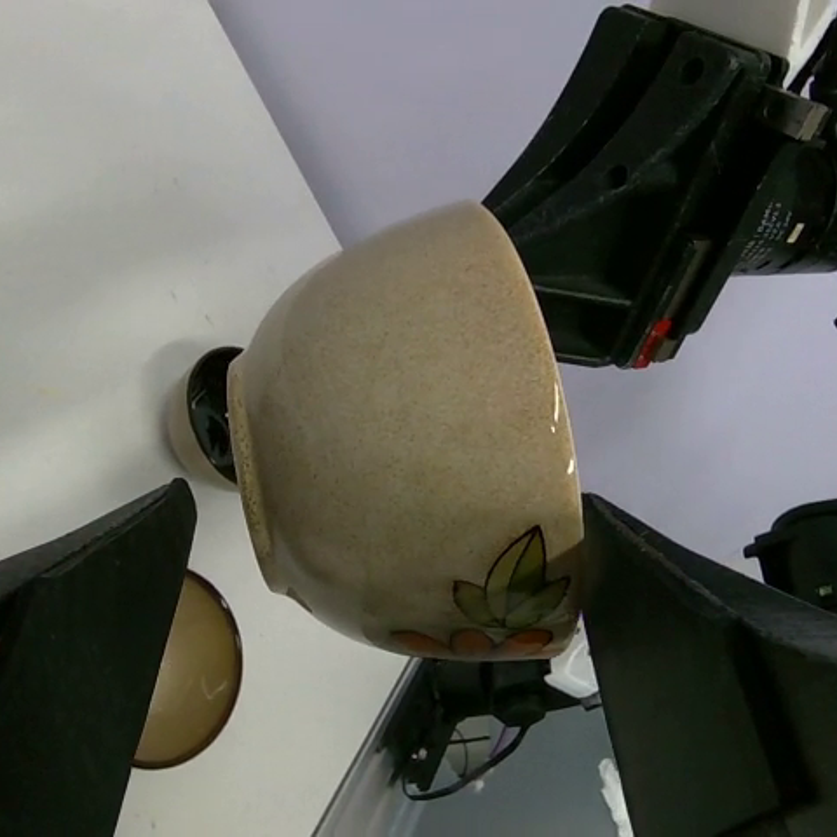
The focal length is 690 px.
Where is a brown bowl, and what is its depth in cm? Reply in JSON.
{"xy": [203, 661], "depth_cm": 43.4}
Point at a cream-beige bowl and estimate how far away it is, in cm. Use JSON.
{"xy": [403, 452], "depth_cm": 12.4}
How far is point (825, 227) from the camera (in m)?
0.240
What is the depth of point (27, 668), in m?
0.083
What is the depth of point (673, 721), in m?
0.094
